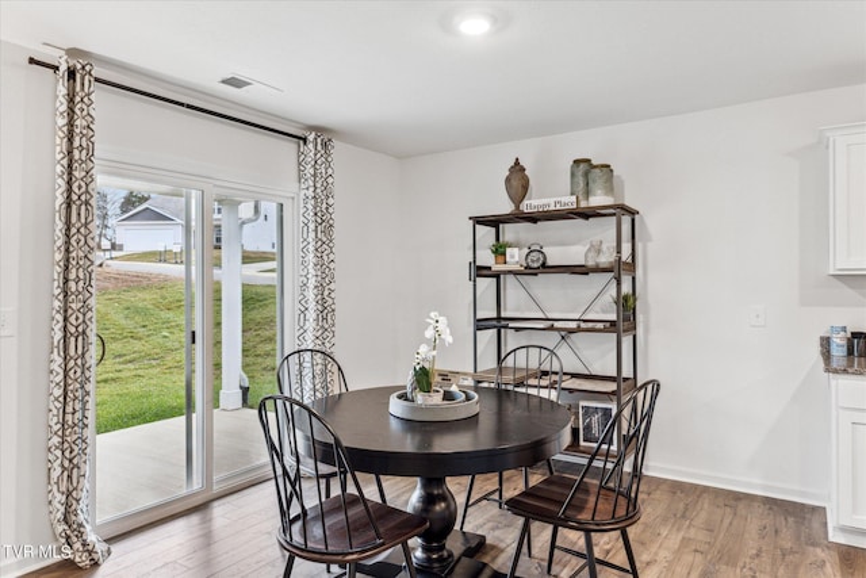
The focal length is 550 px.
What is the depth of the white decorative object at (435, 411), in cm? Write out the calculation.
Edges: (388, 406), (479, 404)
Real size ≈ 38.2 cm
Size in the image = √((479 − 388)² + (406 − 404)²) = 91 px
Depth = focal length × real size / size in the image = 550 × 38.2 / 91 = 230.9 cm
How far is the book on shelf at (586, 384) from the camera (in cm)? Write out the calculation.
Edges: (562, 382), (616, 387)
Real size ≈ 37.4 cm
Size in the image = √((616 − 562)² + (387 − 382)²) = 54 px
Depth = focal length × real size / size in the image = 550 × 37.4 / 54 = 380.9 cm
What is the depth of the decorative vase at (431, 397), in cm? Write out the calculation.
Edges: (415, 396), (443, 396)
Real size ≈ 12.4 cm
Size in the image = 443 − 415 = 28 px
Depth = focal length × real size / size in the image = 550 × 12.4 / 28 = 243.6 cm
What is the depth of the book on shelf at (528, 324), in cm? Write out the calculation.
Edges: (508, 324), (552, 325)
Real size ≈ 32.8 cm
Size in the image = √((552 − 508)² + (325 − 324)²) = 44 px
Depth = focal length × real size / size in the image = 550 × 32.8 / 44 = 410.0 cm
